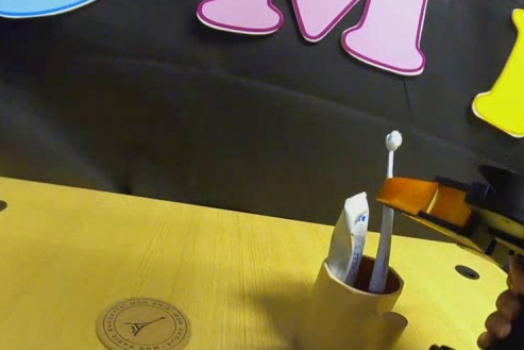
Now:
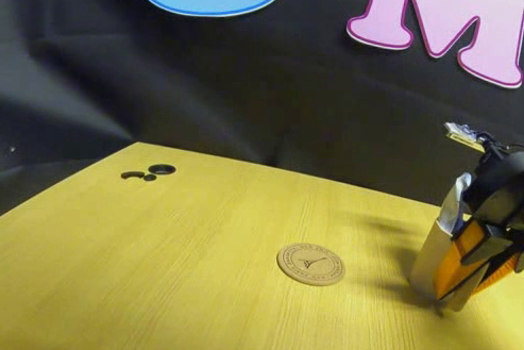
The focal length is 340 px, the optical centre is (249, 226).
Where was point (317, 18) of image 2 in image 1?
[165, 6]
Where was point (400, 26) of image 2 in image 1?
[266, 5]
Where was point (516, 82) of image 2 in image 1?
[416, 68]
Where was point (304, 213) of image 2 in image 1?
[148, 251]
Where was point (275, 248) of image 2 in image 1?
[98, 307]
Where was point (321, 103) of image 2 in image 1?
[170, 110]
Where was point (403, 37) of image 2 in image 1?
[270, 19]
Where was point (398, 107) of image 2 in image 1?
[267, 108]
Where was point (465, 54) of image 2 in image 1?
[350, 36]
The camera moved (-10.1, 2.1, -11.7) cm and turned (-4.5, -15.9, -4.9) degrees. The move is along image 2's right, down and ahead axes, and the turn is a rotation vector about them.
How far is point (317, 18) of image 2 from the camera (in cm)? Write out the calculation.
Match in image 1: (165, 6)
Lens distortion: too large to triangulate
Depth by eye ≈ 47.0 cm
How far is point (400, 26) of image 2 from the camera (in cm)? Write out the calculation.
Match in image 1: (266, 5)
Lens distortion: too large to triangulate
Depth by eye ≈ 44.2 cm
